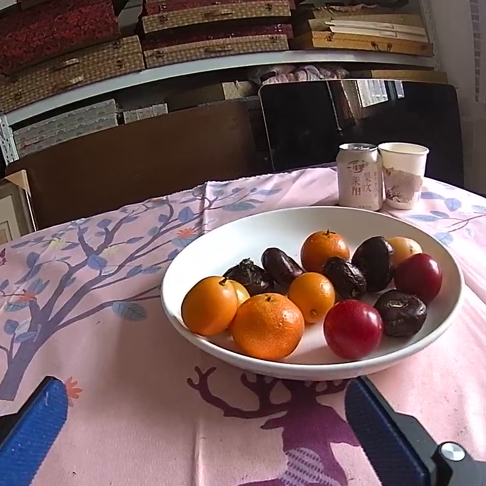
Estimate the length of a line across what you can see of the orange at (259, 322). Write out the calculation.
Physical span ≈ 4.3 cm
Edge pixels: (237, 312), (299, 341)
Span in pixels = sqrt((299 - 237)^2 + (341 - 312)^2) = 68 px
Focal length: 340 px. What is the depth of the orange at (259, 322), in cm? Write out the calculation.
Depth = focal length * physical span / span in pixels = 340 * 4.3 / 68 = 21.5 cm
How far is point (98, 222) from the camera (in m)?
0.561
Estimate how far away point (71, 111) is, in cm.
104.6
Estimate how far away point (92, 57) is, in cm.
92.4
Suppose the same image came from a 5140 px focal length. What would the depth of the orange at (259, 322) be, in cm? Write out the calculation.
Depth = focal length * physical span / span in pixels = 5140 * 4.3 / 68 = 325.0 cm
